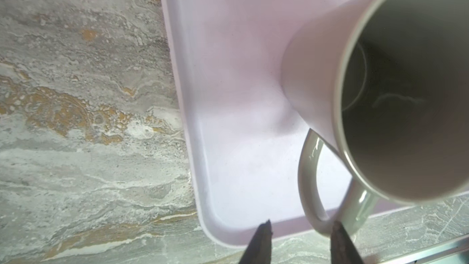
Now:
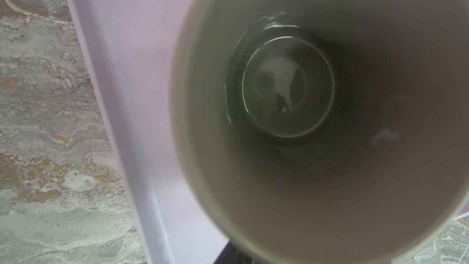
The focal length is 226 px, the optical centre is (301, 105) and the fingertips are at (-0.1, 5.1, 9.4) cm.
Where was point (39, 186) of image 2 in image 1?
[105, 130]
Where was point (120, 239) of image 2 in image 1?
[169, 184]
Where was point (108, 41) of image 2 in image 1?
[181, 8]
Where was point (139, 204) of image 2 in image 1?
[194, 154]
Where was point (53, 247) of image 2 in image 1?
[111, 184]
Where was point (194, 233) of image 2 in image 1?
[233, 187]
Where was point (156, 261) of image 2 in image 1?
[202, 205]
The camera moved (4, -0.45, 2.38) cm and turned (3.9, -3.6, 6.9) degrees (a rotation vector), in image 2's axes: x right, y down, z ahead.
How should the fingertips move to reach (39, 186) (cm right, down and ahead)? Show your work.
Match in image 1: (105, 130)
Lens distortion: small
Corrected for the turn = (105, 130) rotated by (-3.9, 3.6, -6.9) degrees = (131, 166)
Shift in x = 131 - 39 = 92 px
Pixels from centre = 131 - 301 = -170 px
Depth = (focal length × move right - pixels from centre × move ahead) / shift = (226 × 4 - (-170) × 2.38) / 92 = (904 - (-404.6)) / 92 = 1308.6 / 92 = 14.2 cm
Right of the camera ≈ -16.5 cm
Down from the camera ≈ 4.8 cm
From the fingertips = (right, down, depth) - fingertips = (-16.5, 4.8, 14.2) - (-0.1, 5.1, 9.4) = (-16.4, -0.3, 4.8) cm
Between the fingers? no
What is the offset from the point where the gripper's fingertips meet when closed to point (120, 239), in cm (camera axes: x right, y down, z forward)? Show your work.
Match in image 1: (169, 184)
Lens distortion: small
Corrected for the turn = (169, 184) rotated by (-3.9, 3.6, -6.9) degrees = (195, 213)
Shift in x = 195 - 120 = 75 px
Pixels from centre = 195 - 301 = -106 px
Depth = (focal length × move right - pixels from centre × move ahead) / shift = (226 × 4 - (-106) × 2.38) / 75 = (904 - (-252.28)) / 75 = 1156.28 / 75 = 15.4 cm
Right of the camera ≈ -12.4 cm
Down from the camera ≈ 8.5 cm
From the fingertips = (right, down, depth) - fingertips = (-12.4, 8.5, 15.4) - (-0.1, 5.1, 9.4) = (-12.3, 3.4, 6.0) cm
Between the fingers? no
